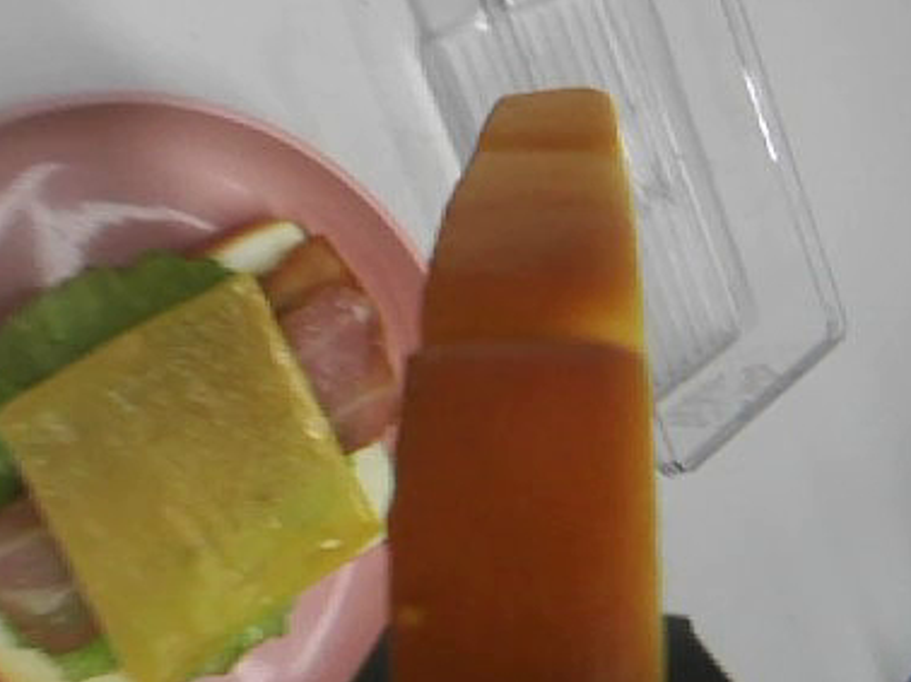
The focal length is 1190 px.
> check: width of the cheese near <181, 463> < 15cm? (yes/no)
Yes
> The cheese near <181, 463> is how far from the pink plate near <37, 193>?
Approximately 8.4cm
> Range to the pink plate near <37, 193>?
Approximately 32.0cm
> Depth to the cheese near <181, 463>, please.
Approximately 30.7cm
